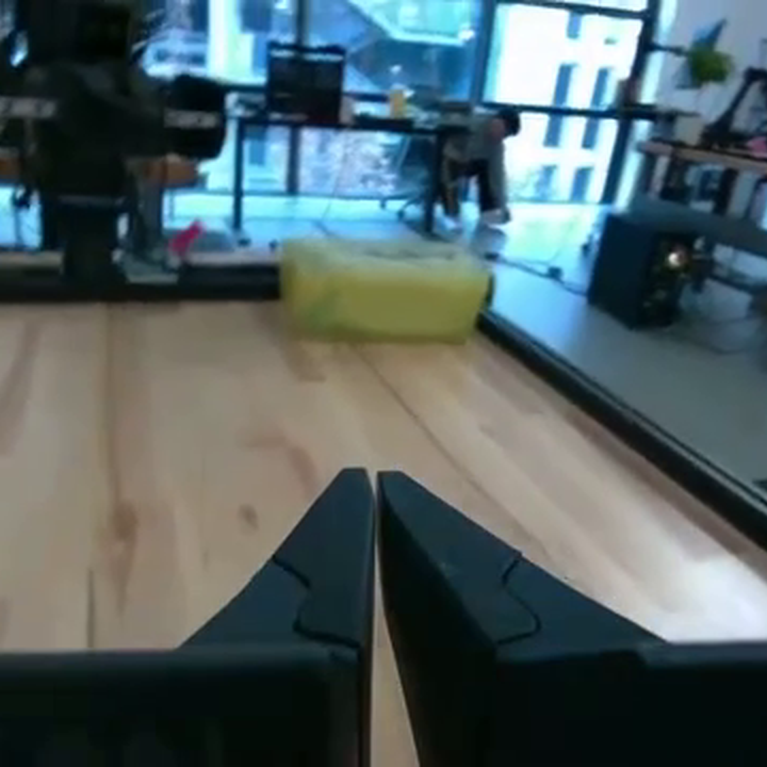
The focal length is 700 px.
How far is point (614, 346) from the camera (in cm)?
314.2
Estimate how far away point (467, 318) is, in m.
0.644
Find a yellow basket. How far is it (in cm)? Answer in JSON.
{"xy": [371, 290], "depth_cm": 61.5}
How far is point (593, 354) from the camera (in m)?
3.038
